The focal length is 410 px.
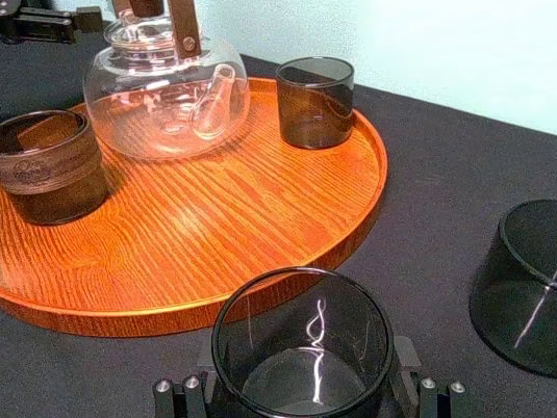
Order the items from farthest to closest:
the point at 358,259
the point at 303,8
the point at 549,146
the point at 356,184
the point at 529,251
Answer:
the point at 303,8
the point at 549,146
the point at 356,184
the point at 358,259
the point at 529,251

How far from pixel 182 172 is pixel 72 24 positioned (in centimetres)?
14.5

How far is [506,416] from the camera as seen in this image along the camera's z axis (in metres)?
0.172

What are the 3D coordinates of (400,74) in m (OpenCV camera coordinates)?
(0.137, -0.152, 0.462)

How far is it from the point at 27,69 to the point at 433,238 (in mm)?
608

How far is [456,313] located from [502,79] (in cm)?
27.8

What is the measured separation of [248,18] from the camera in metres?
0.578

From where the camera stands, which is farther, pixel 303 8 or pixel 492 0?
pixel 303 8

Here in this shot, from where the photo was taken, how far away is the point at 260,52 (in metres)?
0.593

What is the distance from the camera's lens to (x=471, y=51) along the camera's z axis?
0.398 meters

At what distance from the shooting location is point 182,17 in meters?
0.298

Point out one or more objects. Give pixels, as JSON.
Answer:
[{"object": "glass", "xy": [304, 334]}]

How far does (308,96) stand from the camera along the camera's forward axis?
1.101 ft

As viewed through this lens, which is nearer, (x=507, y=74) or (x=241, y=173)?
(x=241, y=173)

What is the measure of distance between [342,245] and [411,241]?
0.053m

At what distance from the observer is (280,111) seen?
0.367 m

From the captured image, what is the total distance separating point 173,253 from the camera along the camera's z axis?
0.267 metres

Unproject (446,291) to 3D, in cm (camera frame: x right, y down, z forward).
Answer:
(9.7, 4.8, 23.1)
